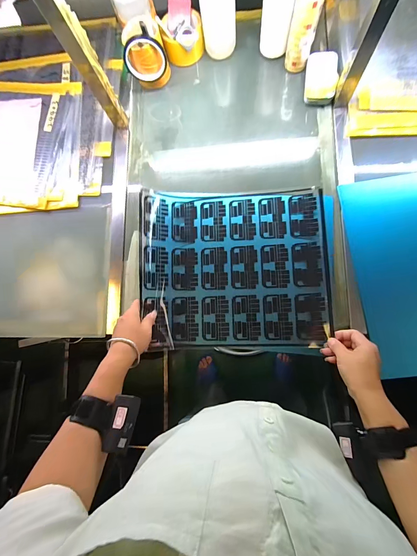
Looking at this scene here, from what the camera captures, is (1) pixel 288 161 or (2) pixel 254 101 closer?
(1) pixel 288 161

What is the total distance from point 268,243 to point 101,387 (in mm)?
409

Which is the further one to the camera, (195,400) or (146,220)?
(195,400)

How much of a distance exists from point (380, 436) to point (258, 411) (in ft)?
2.814

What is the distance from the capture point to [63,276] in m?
0.653

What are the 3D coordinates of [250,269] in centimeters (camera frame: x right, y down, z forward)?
(8.7, -1.7, 56.6)

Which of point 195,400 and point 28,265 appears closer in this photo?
point 28,265

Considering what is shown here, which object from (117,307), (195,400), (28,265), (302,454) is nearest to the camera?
(302,454)

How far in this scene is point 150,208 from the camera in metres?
0.559

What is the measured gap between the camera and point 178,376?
122.4 cm

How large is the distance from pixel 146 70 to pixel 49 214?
1.285 feet

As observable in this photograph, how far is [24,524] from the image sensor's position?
25.1 centimetres

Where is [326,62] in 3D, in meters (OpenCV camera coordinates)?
(0.255, -0.464, 0.580)

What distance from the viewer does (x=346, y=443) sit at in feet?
1.285

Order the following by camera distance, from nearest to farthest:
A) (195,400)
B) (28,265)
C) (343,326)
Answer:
(343,326), (28,265), (195,400)

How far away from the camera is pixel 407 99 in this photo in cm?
57.6

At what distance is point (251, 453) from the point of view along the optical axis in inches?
10.34

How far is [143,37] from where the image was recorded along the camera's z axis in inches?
21.43

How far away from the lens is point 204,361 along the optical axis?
1.261 metres

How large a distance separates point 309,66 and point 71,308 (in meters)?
0.773

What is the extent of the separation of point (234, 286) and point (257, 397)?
0.850m

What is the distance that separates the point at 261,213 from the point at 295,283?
0.542 ft

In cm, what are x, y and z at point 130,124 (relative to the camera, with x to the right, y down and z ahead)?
(-18.6, -36.4, 64.1)
